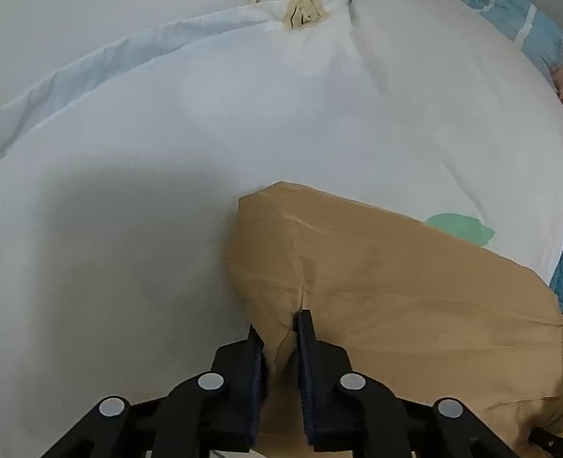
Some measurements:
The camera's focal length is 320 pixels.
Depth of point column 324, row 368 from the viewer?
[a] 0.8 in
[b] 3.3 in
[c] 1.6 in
[b] 3.3 in
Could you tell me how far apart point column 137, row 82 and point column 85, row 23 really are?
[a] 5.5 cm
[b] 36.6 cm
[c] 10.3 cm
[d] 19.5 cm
[a] 5.5 cm
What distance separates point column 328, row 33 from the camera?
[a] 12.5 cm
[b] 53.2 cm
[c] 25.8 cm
[c] 25.8 cm
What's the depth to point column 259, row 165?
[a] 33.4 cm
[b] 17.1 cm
[b] 17.1 cm
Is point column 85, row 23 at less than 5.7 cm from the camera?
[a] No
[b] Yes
[a] No
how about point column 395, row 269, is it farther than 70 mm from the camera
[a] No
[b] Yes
[b] Yes
